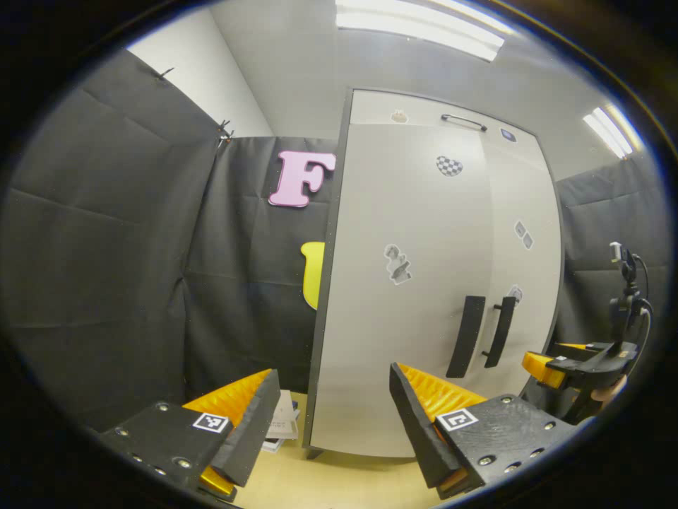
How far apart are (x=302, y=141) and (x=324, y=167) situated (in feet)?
0.781

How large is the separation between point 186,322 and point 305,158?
1.104 meters

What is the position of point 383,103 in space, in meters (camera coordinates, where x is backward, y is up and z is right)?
(-0.437, 0.428, 0.118)

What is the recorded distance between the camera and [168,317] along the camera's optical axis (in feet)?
2.566

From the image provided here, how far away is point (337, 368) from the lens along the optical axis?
37.8 centimetres

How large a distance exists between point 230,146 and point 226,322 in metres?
1.061

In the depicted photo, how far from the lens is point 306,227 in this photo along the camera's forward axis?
3.170 ft

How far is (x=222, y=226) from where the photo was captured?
96.4cm

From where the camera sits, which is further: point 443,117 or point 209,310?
point 209,310

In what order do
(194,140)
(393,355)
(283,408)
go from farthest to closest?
(194,140) → (283,408) → (393,355)

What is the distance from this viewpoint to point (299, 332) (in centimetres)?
90.5

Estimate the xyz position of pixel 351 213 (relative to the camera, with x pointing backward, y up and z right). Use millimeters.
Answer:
(-400, 83, 23)

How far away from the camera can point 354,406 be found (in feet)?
1.197

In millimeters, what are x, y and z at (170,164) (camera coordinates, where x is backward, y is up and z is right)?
(-743, 480, -764)

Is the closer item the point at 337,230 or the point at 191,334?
the point at 337,230

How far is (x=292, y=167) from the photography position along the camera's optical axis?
1004 mm

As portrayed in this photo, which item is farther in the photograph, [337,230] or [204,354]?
[204,354]

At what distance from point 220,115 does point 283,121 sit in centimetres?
116.4

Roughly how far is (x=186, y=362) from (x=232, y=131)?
1553 millimetres

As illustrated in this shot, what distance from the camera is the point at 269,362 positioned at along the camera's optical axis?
35.36 inches

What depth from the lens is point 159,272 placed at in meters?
0.758

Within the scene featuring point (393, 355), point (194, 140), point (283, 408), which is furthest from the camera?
point (194, 140)

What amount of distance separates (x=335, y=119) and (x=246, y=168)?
1888 mm
